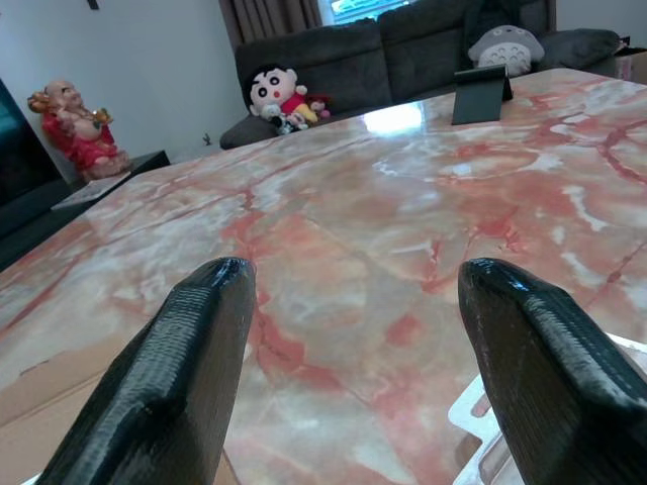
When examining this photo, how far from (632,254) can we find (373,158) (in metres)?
0.339

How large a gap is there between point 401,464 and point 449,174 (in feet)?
1.047

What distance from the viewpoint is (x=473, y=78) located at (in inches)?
23.02

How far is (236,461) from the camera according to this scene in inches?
7.90

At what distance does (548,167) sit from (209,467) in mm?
408

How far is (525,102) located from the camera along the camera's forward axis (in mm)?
589

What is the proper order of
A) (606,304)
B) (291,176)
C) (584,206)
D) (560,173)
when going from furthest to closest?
(291,176) > (560,173) > (584,206) > (606,304)

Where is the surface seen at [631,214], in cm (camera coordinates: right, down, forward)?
(21.7, -1.9, 29.0)

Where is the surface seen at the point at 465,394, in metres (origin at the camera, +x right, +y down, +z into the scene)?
(0.068, 0.075, 0.199)

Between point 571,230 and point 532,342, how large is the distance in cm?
26.5

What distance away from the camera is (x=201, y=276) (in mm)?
82

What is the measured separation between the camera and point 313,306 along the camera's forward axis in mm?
292

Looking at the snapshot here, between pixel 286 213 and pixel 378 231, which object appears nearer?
pixel 378 231

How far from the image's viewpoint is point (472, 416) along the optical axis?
188 mm

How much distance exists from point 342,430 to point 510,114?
0.509 metres

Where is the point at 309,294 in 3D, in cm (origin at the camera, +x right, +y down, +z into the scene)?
(-1.1, 4.0, 30.7)

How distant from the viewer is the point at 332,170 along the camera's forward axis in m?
0.550

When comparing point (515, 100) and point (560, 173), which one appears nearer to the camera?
point (560, 173)

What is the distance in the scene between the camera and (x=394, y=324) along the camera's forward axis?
25.5cm

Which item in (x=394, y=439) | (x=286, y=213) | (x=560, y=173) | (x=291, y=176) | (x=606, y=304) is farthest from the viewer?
(x=291, y=176)

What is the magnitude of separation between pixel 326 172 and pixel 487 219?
262 mm

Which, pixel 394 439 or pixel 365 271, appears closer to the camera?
pixel 394 439

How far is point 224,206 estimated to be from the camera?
0.536 meters
